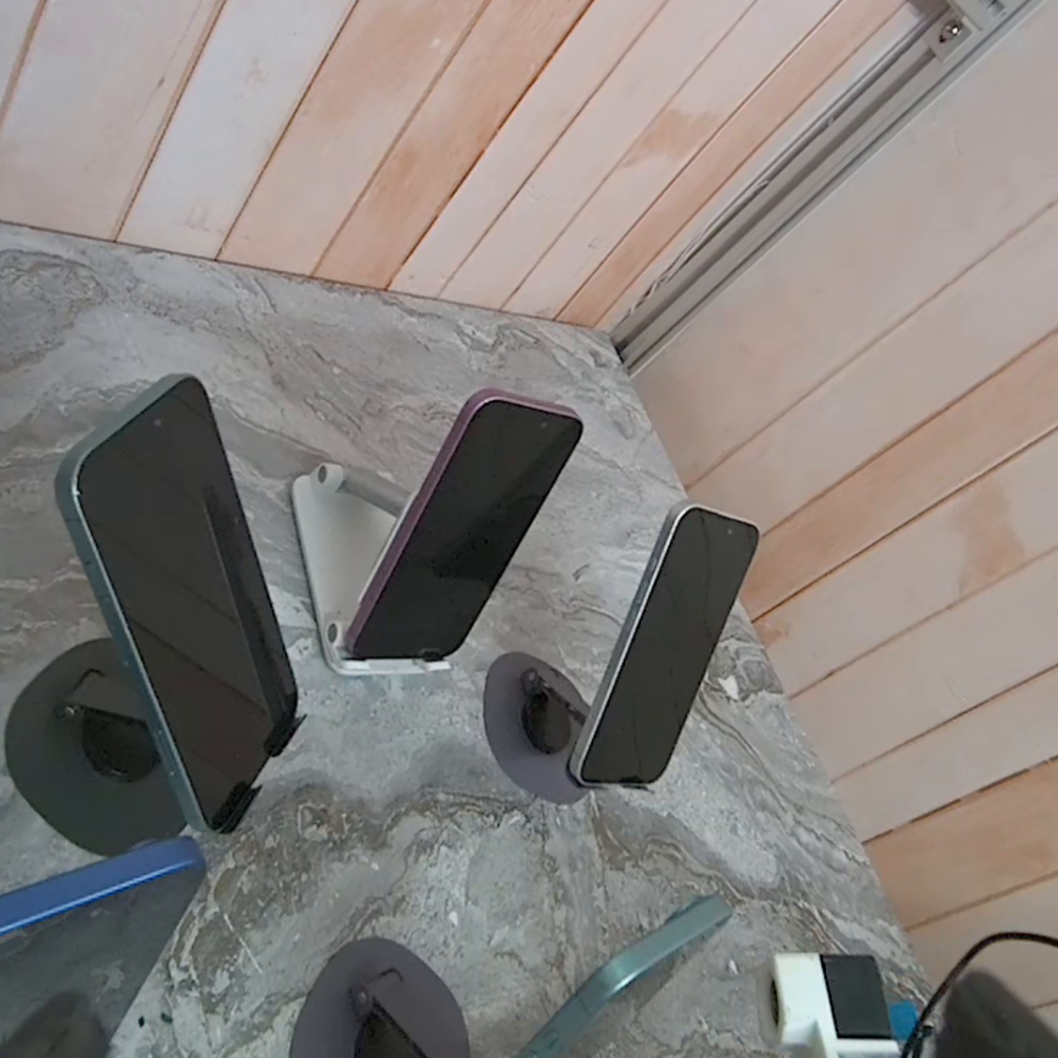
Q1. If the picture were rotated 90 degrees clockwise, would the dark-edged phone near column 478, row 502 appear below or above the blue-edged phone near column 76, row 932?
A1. Below

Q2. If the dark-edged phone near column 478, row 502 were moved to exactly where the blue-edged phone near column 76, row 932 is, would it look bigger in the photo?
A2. Yes

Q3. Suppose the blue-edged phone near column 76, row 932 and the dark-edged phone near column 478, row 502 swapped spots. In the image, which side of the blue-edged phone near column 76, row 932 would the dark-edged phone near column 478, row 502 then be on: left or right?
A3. Left

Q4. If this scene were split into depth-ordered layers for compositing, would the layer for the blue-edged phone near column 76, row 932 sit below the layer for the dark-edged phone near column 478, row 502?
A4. No

